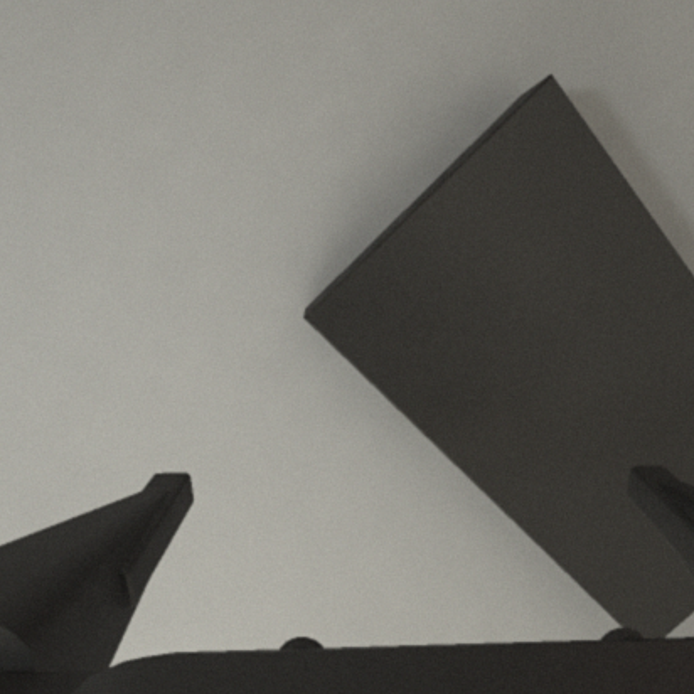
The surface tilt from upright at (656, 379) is 90 degrees.
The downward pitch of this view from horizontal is 77 degrees.
